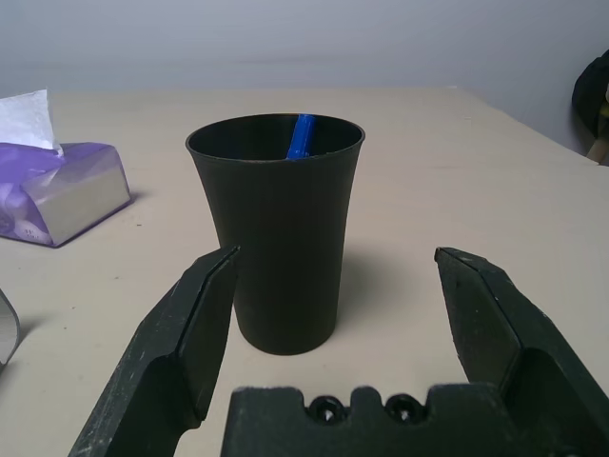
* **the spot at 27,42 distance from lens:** 99 cm
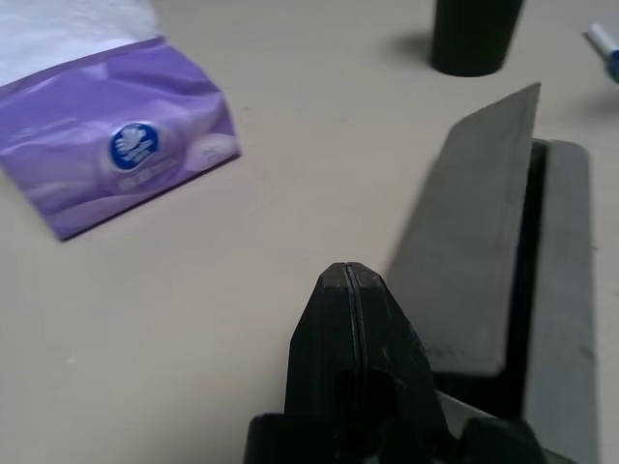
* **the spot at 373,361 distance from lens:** 7 cm
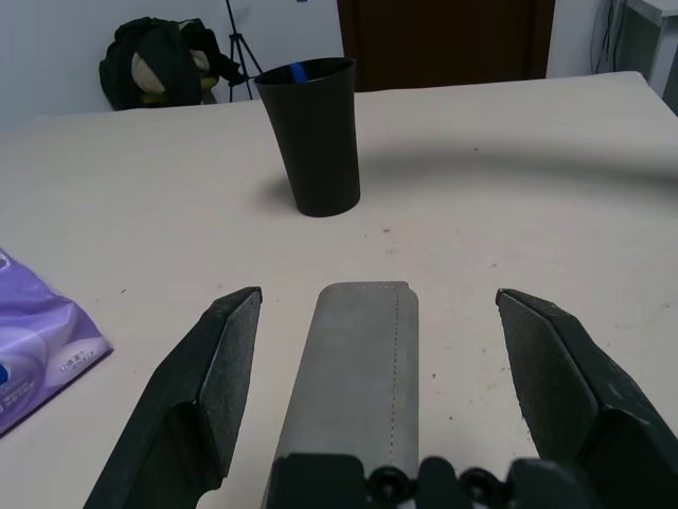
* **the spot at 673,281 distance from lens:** 25 cm
